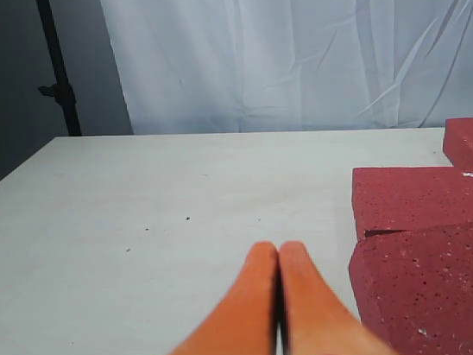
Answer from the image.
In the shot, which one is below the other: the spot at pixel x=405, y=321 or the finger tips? The spot at pixel x=405, y=321
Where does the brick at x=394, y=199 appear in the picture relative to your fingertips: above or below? Above
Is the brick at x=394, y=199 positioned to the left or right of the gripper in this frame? Right
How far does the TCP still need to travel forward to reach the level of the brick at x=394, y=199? 0.278 metres
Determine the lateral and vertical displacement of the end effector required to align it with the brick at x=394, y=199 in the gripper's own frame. 0.118 metres right; 0.109 metres down
